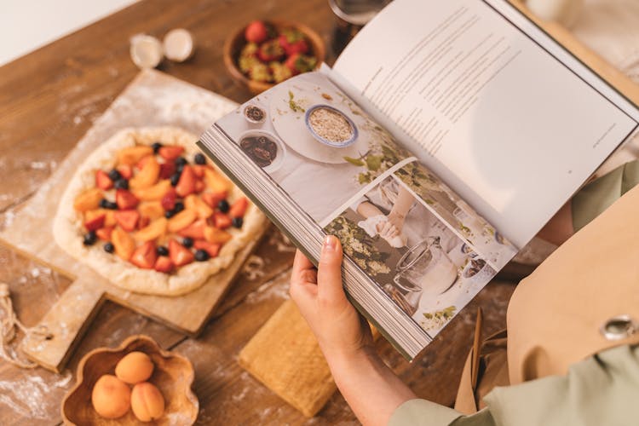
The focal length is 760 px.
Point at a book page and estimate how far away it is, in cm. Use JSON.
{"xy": [367, 198], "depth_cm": 70.8}
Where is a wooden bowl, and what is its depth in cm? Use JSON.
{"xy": [241, 42], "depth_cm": 100.2}
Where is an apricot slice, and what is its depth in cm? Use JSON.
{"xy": [152, 192], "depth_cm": 92.5}
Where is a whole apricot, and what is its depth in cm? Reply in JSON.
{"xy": [111, 397], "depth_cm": 75.6}
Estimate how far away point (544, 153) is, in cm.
72.9
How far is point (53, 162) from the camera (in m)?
0.944
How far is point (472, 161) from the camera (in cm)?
74.1
